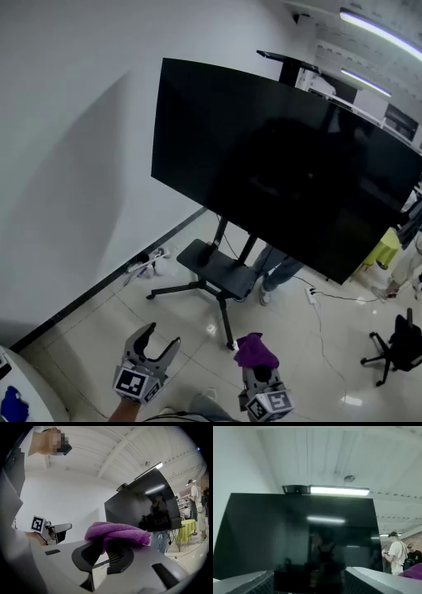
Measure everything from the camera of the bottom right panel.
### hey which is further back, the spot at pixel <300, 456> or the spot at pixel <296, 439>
spot at pixel <300, 456>

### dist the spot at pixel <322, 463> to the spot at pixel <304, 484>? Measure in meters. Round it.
0.8

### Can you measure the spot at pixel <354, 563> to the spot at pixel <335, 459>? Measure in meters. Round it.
1.9

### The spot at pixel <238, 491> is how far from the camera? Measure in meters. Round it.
1.2

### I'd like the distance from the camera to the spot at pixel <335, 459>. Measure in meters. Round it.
2.2

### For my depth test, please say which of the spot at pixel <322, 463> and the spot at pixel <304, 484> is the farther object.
spot at pixel <304, 484>

